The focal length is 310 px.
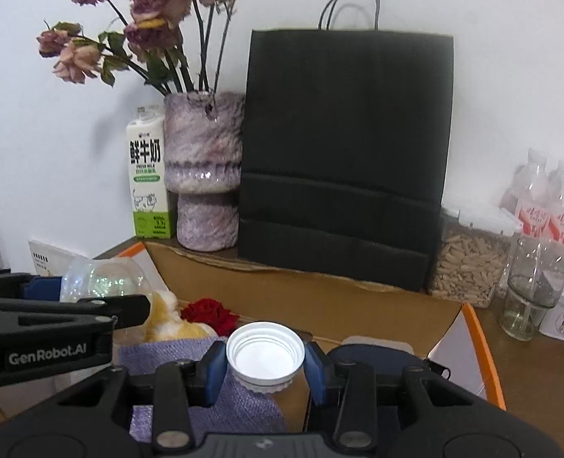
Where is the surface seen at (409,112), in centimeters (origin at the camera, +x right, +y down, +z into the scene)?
(14.3, -13.5, 31.3)

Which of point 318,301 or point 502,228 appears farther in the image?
point 502,228

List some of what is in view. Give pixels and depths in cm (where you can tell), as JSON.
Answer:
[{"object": "red flower", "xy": [211, 312], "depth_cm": 26.7}, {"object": "purple cloth", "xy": [223, 395]}, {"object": "glass jar", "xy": [532, 291]}, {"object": "white bottle cap", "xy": [265, 351], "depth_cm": 13.6}]

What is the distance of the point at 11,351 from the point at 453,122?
0.52 metres

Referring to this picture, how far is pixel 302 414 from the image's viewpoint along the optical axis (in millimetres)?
206

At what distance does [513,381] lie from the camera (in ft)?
0.74

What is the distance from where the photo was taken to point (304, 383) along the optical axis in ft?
0.78

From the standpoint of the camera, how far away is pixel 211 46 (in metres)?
0.44

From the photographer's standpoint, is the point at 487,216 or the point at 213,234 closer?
the point at 487,216

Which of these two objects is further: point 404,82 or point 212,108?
point 212,108

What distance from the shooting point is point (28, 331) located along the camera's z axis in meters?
0.08

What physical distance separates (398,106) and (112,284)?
1.079 ft

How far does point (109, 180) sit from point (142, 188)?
249 millimetres

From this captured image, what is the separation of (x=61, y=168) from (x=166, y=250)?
0.69 metres

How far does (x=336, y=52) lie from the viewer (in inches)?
12.94

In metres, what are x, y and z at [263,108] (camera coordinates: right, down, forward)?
(-0.023, -0.157, 0.379)

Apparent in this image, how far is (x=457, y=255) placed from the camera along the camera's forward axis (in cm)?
34.5

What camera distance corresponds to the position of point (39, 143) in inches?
29.01
